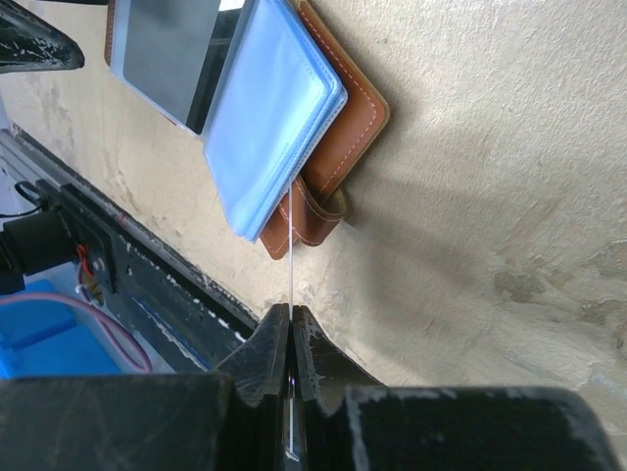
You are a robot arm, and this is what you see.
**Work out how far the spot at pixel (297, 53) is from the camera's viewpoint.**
It's roughly 153 millimeters from the lens.

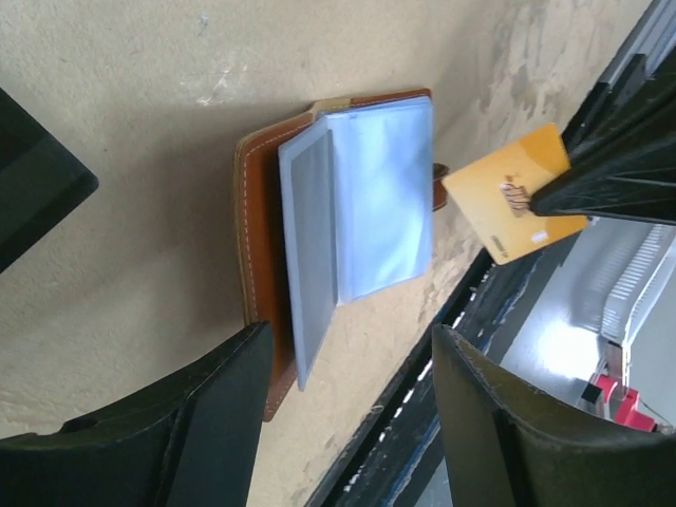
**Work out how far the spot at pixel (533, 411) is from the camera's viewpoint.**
It's roughly 74 millimeters from the lens.

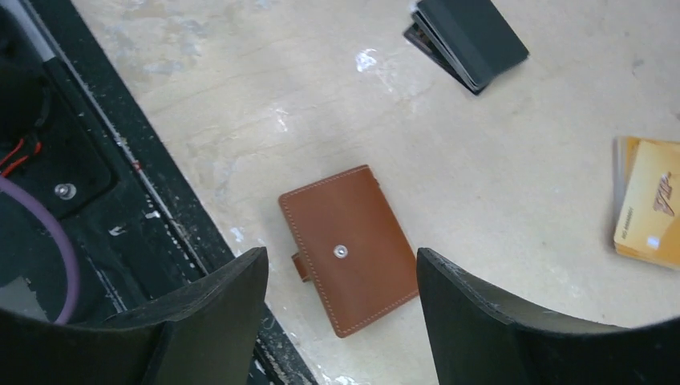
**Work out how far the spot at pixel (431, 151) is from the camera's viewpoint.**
It's roughly 285 millimeters from the lens.

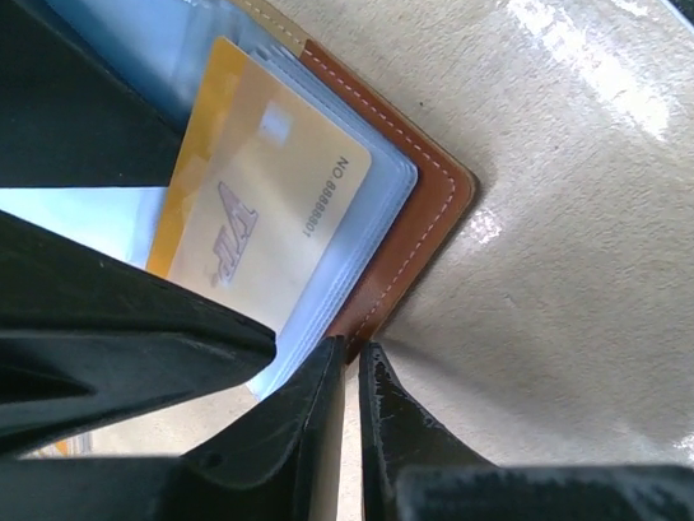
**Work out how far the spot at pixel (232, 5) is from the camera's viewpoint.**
It's roughly 146 millimeters from the lens.

